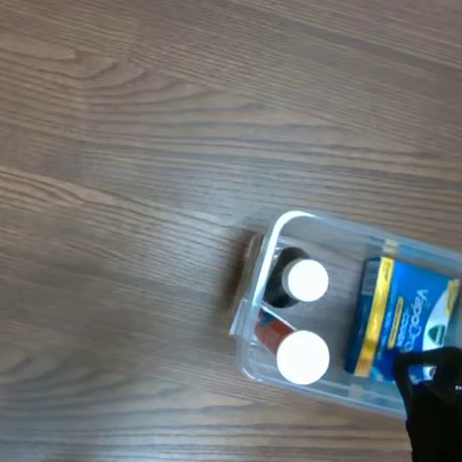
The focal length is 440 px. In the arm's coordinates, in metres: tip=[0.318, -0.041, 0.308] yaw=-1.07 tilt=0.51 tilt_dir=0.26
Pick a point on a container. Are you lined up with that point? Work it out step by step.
Container: pixel (248, 307)
Going straight down, the gripper lands at: (153, 291)
Gap right in the image ≈ 0.067 m
Gap up in the image ≈ -0.005 m
Image right, in the arm's axes = (cos(yaw), sin(yaw)) = (cos(-1.07), sin(-1.07)) = (0.480, -0.877)
Image up, in the arm's axes = (-sin(yaw), cos(yaw)) = (0.877, 0.480)
Move = gap right × image right + gap up × image up = 0.067 × (0.480, -0.877) + (-0.005) × (0.877, 0.480) = (0.028, -0.061) m
Target = tip + move = (0.318, -0.041) + (0.028, -0.061) = (0.346, -0.102) m
Distance to move = √(0.028² + (-0.061)²) = 0.067 m
Lined up (within 0.02 m)? 0.067 ≥ 0.02, so no
